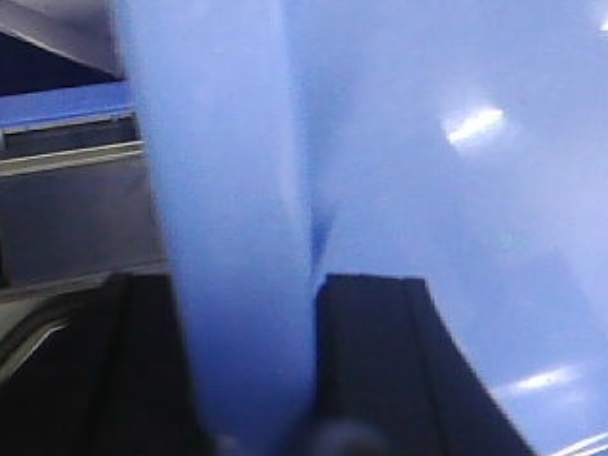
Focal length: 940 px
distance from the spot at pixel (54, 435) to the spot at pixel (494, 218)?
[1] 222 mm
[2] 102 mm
[2] 102 mm

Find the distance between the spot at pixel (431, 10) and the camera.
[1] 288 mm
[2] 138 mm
[2] 138 mm

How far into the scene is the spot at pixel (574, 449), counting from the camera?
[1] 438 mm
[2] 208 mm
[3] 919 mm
[2] 208 mm

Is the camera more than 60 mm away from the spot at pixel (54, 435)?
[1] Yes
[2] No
[1] Yes

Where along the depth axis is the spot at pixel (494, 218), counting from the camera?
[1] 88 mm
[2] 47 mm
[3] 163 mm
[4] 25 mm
[3] 163 mm

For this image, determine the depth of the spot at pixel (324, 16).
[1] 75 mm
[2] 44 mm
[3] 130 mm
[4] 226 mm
[3] 130 mm

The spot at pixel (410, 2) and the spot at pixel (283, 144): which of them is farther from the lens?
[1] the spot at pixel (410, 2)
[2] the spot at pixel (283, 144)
[1] the spot at pixel (410, 2)

